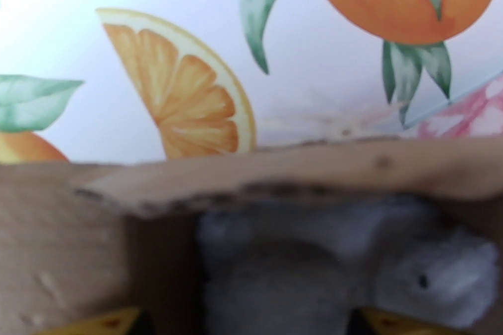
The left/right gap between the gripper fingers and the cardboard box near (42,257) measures 64mm to the left.
